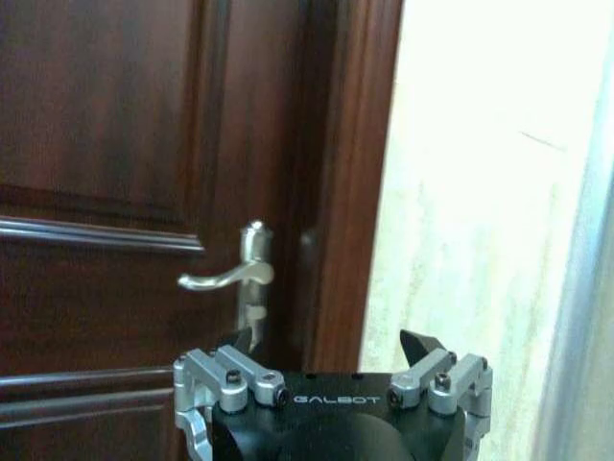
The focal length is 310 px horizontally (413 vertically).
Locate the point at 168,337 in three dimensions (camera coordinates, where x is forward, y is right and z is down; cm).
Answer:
(42.4, -19.8, 10.9)

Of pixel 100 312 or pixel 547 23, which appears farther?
pixel 547 23

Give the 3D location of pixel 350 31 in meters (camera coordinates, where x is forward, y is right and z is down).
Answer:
(0.388, 0.046, -0.185)

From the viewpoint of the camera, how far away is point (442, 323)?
499 mm

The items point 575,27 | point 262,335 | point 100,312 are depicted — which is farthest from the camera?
point 575,27

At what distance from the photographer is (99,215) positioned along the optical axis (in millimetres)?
379

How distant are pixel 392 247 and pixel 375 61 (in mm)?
187

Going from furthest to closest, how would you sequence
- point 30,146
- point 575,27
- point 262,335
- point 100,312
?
point 575,27 > point 262,335 > point 100,312 > point 30,146

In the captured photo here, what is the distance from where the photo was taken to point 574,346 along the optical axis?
601 mm

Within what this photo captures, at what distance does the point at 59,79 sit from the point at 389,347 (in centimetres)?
48.5

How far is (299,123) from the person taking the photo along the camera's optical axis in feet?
1.51

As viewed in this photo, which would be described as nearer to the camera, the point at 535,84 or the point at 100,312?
the point at 100,312

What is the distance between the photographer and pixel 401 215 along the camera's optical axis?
0.45m

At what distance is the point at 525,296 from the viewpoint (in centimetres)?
57.3

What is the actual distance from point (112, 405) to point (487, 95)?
63.5cm

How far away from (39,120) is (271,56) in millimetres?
279

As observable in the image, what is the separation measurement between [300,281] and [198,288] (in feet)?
0.45

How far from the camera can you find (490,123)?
1.636 ft

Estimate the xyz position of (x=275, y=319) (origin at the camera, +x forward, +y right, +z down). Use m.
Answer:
(0.481, -0.058, 0.102)

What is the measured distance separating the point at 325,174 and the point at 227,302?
197 mm

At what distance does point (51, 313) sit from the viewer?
36.8 centimetres

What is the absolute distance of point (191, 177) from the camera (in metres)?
0.42

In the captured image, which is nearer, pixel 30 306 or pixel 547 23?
pixel 30 306
